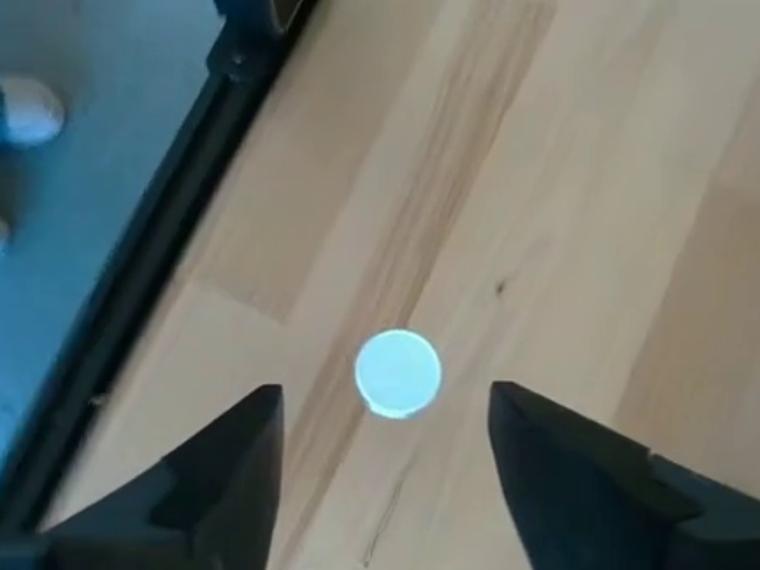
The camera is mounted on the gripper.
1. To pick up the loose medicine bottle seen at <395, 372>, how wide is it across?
2.7 cm
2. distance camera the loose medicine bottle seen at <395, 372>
17.5 cm
